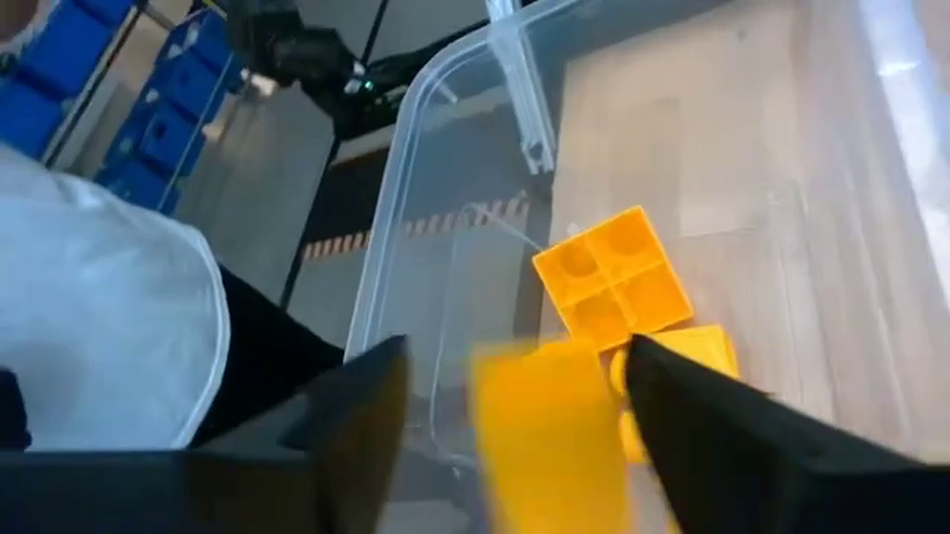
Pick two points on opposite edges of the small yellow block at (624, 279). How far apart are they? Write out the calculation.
Actual size ≈ 6.3 cm
Opposite edges: (558, 312), (666, 260)
Size in pixels = √((666 - 558)² + (312 - 260)²) = 120 px
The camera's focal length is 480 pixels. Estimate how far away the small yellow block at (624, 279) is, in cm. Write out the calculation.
Depth = focal length · actual size / size in pixels = 480 · 6.3 / 120 = 25.2 cm
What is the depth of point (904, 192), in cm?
23.4
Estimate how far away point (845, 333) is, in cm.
22.6
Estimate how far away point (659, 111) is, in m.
0.34
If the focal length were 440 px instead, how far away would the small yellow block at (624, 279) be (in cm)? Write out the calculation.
Depth = focal length · actual size / size in pixels = 440 · 6.3 / 120 = 23.1 cm
